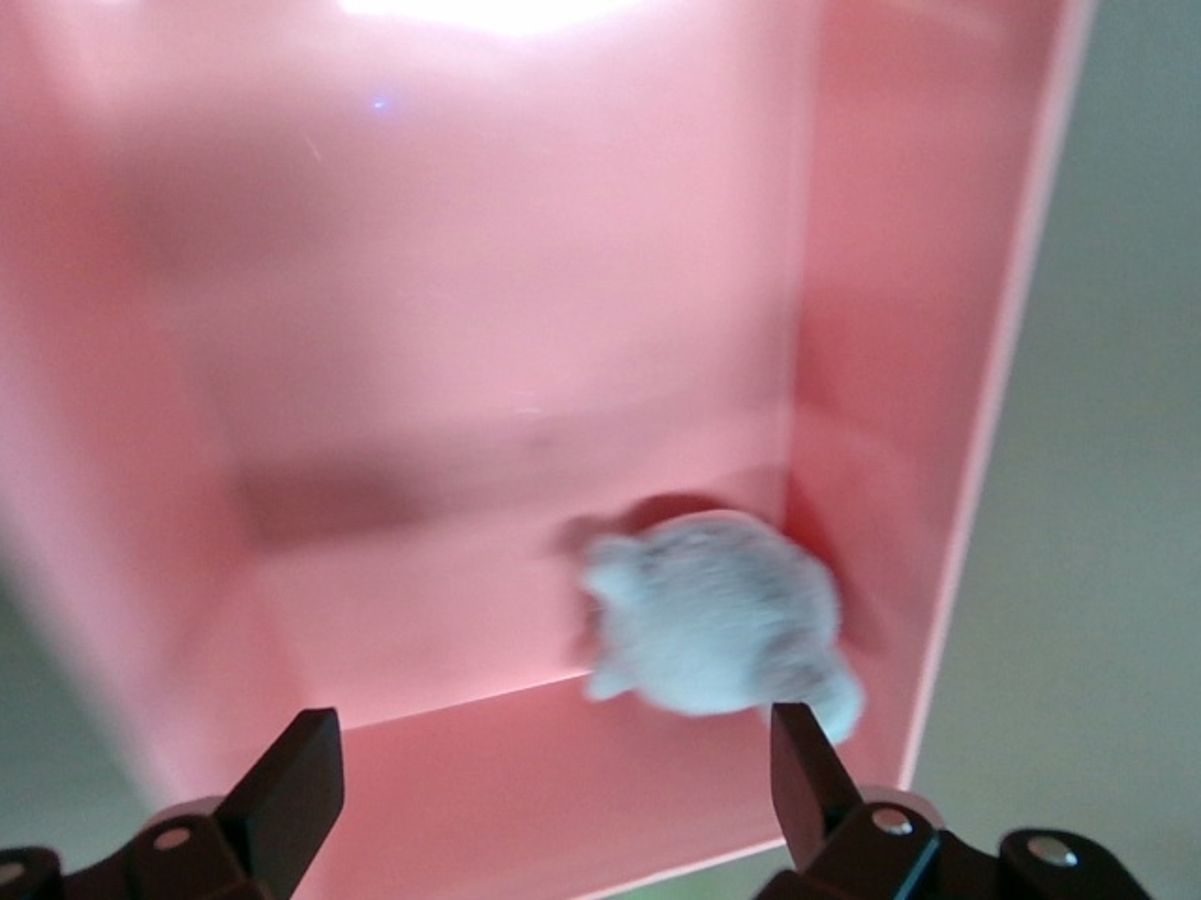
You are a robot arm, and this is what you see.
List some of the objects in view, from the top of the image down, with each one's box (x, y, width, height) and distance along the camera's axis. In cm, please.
1. pink plastic bin: [0, 0, 1090, 900]; 24.2 cm
2. light blue plush toy: [584, 510, 279, 232]; 26.2 cm

